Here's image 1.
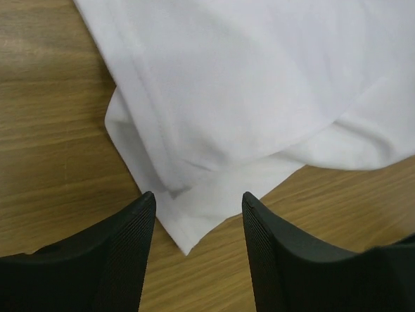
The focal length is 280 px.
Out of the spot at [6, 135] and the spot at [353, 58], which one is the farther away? The spot at [353, 58].
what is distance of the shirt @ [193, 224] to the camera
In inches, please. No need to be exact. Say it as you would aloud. Seven inches.
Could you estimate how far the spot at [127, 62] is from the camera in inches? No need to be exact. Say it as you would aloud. Six inches.
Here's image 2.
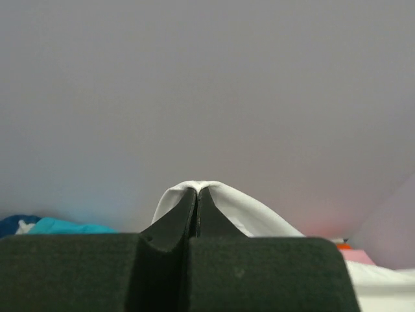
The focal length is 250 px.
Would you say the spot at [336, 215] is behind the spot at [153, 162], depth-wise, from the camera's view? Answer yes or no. Yes.
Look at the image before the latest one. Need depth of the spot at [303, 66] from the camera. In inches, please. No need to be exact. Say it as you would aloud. Seven inches.
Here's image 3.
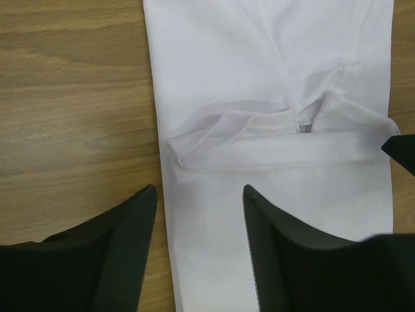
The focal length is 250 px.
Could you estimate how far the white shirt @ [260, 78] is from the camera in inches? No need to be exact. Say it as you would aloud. Eight inches.
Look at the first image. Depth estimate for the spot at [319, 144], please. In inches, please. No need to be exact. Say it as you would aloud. Eight inches.
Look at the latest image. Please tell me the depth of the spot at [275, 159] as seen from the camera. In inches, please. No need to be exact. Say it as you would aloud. Eight inches.
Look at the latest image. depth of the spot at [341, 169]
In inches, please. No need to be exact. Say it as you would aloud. Nine inches.
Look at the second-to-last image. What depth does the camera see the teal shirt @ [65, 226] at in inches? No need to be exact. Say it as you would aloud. Twenty-three inches.
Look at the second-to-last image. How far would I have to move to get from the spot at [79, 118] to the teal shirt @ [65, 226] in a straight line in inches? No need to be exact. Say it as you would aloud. Eleven inches.
